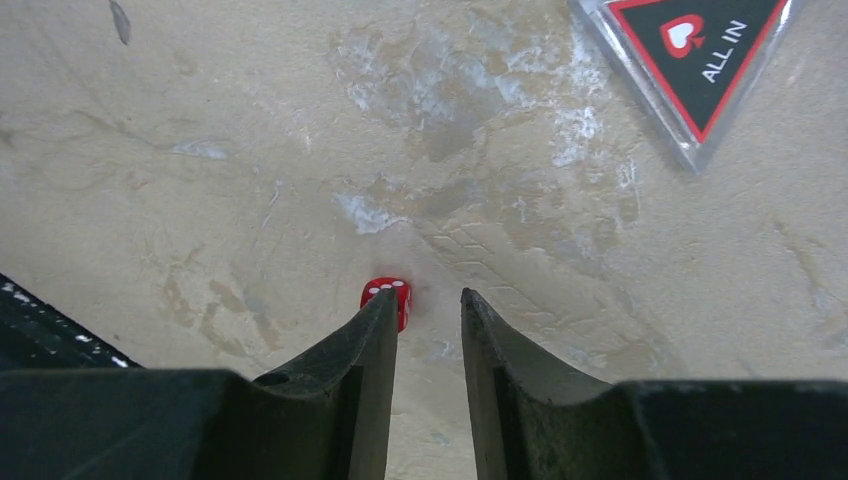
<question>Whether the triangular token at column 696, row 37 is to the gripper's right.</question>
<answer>Yes</answer>
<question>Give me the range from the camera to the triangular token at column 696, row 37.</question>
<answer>128 millimetres</answer>
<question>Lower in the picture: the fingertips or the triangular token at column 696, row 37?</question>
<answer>The fingertips</answer>
